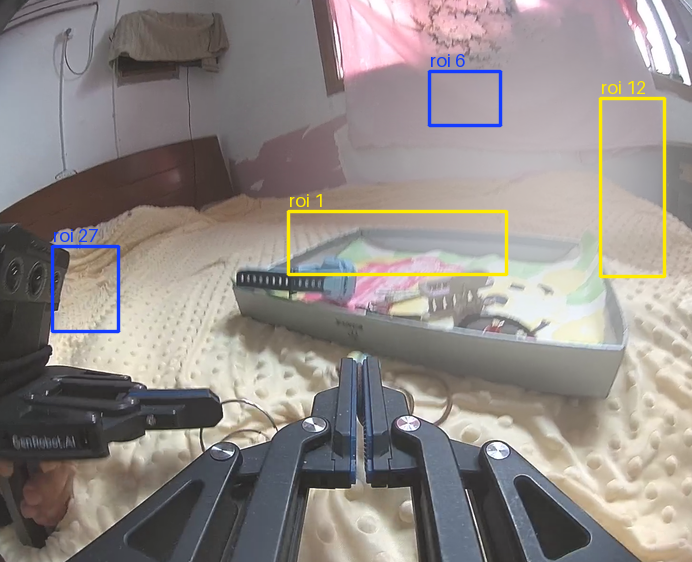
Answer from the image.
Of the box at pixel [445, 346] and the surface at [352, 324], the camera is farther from the surface at [352, 324].
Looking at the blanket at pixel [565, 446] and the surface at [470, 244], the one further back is the surface at [470, 244].
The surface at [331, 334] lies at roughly 21.9 centimetres from the camera.
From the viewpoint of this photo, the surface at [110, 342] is 25.5 centimetres away.
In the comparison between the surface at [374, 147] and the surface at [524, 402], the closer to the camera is the surface at [524, 402].
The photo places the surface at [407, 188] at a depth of 109.4 centimetres.
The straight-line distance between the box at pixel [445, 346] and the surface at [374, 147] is 121.5 centimetres.
